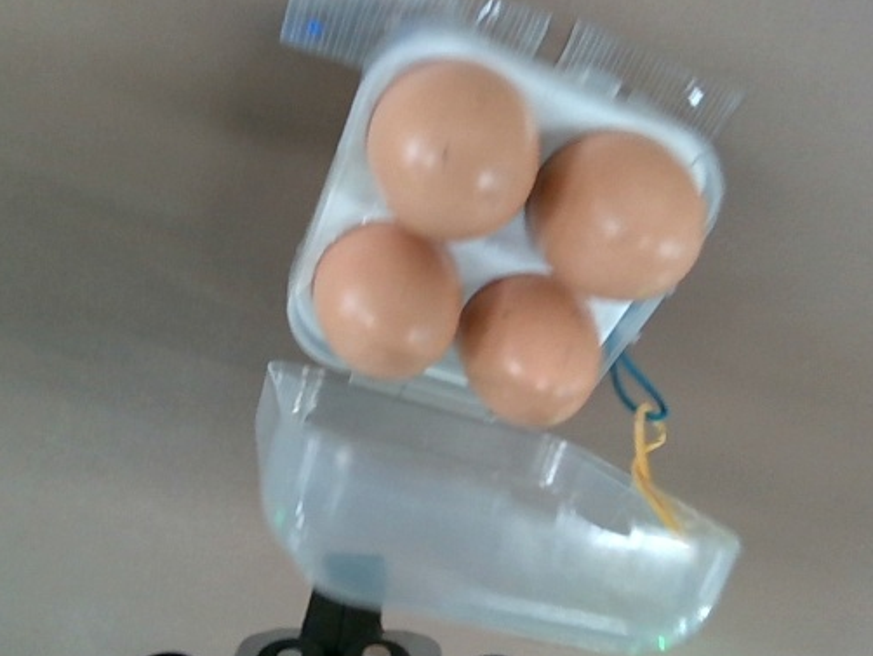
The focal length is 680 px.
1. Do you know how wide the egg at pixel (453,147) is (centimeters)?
4.1 centimeters.
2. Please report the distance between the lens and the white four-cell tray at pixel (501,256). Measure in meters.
0.190 meters.
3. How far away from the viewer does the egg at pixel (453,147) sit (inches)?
6.0 inches.
